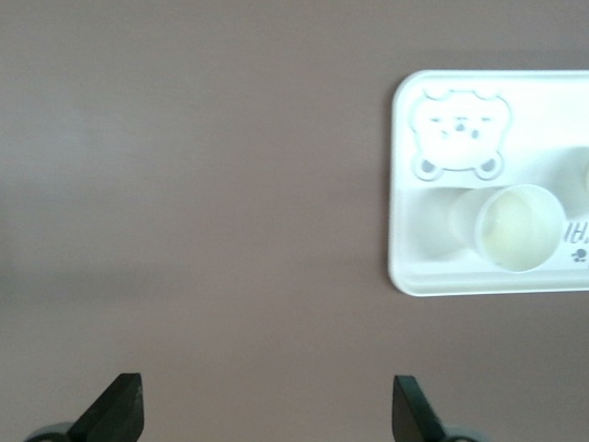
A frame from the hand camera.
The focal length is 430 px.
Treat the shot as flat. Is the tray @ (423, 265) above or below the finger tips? Above
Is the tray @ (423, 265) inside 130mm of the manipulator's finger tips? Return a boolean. False
